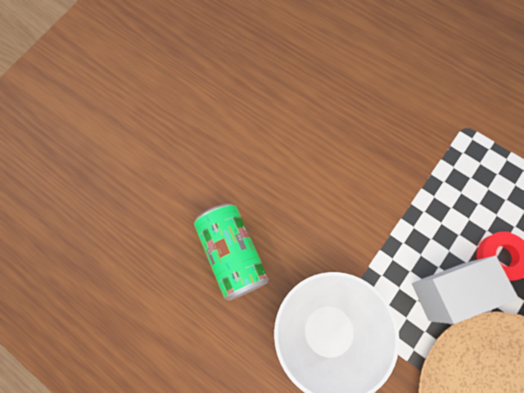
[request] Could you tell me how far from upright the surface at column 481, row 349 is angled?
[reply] 90°.
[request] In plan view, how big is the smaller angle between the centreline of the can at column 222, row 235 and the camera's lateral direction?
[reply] 66°.
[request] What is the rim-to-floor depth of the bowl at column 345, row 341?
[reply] 6.9 cm.
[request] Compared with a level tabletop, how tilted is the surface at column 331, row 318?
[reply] 0°.
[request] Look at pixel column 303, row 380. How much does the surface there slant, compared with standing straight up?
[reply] 25°.
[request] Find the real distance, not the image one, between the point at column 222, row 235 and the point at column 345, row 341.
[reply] 22.6 cm.
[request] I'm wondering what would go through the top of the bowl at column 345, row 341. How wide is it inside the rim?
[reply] 14.4 cm.
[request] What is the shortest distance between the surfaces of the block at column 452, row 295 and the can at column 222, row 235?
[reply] 20.4 cm.
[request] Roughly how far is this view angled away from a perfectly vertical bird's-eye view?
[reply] 16°.
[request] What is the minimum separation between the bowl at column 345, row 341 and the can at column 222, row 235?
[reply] 4.1 cm.
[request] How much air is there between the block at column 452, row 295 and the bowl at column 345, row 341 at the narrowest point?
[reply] 6.0 cm.
